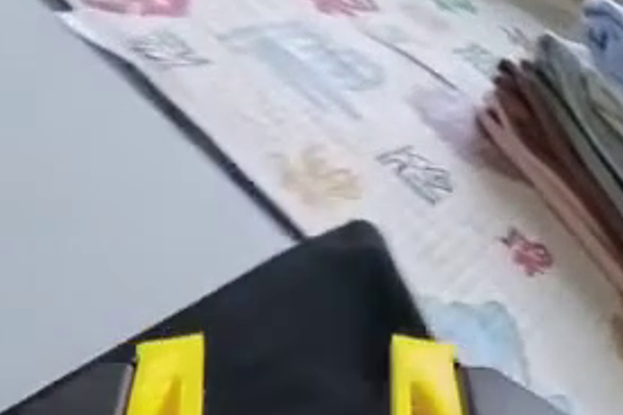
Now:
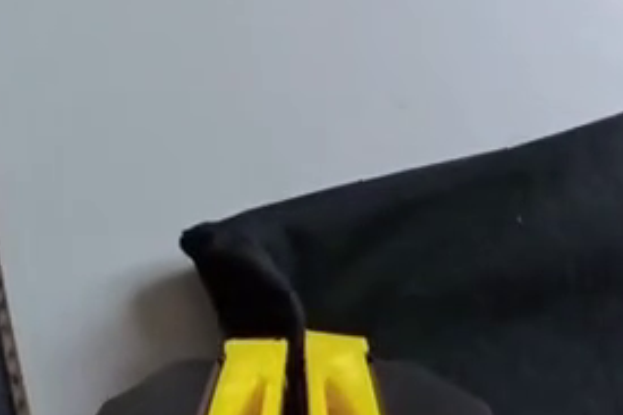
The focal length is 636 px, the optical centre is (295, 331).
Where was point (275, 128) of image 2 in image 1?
out of view
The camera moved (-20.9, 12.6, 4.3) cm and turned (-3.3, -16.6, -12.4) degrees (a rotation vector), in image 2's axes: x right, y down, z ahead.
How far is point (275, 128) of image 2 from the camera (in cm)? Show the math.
Match in image 1: out of view, so can't triangulate
Depth by eye ≈ 31.3 cm
